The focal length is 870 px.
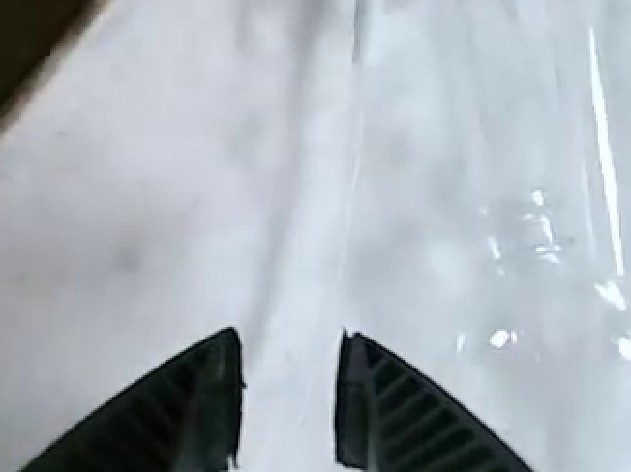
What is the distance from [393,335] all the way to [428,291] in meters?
0.014

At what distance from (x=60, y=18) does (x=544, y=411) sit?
0.137m

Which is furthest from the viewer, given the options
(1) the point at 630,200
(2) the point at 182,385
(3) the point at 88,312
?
(1) the point at 630,200

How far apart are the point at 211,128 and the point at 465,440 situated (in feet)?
0.328

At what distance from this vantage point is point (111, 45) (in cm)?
18.0

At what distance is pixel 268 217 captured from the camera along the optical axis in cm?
18.9

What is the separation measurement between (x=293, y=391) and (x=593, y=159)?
0.098 meters

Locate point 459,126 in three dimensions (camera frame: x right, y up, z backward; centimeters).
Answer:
(3.4, 2.6, -21.0)

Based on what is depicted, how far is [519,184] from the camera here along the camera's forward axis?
212 mm

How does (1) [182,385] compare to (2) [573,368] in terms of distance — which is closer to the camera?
(1) [182,385]

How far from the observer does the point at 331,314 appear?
190mm

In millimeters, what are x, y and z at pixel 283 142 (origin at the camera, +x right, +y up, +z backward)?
(-7, 21, -193)

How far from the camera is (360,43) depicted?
0.202 meters

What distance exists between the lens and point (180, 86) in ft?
0.607

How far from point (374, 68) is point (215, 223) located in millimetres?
54

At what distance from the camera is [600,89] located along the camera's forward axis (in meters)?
0.225

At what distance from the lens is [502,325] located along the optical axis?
206 millimetres

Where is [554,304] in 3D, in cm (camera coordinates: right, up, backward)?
(5.8, -1.7, -21.0)

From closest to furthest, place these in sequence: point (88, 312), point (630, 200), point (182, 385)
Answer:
1. point (182, 385)
2. point (88, 312)
3. point (630, 200)

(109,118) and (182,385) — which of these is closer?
(182,385)

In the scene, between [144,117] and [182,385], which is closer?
[182,385]

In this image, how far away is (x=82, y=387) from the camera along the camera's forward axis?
0.540ft

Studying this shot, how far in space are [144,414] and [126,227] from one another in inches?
2.63
